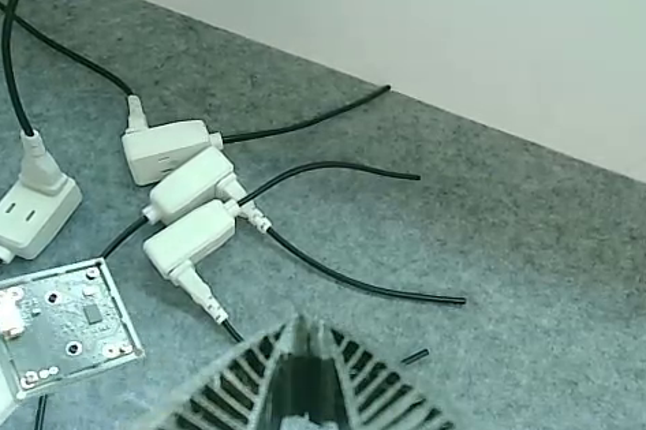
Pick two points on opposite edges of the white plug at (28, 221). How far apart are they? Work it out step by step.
True span ≈ 5.9 cm
Endpoints: (12, 260), (54, 161)
Apparent span = √((54 - 12)² + (260 - 161)²) = 108 px
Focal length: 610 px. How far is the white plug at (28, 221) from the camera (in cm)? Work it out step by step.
Distance = focal length · true span / apparent span = 610 · 5.9 / 108 = 33.3 cm
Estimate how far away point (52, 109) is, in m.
0.394
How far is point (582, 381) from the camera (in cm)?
35.9
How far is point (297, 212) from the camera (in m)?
0.383
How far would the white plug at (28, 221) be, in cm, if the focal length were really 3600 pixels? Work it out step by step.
Distance = focal length · true span / apparent span = 3600 · 5.9 / 108 = 196.7 cm
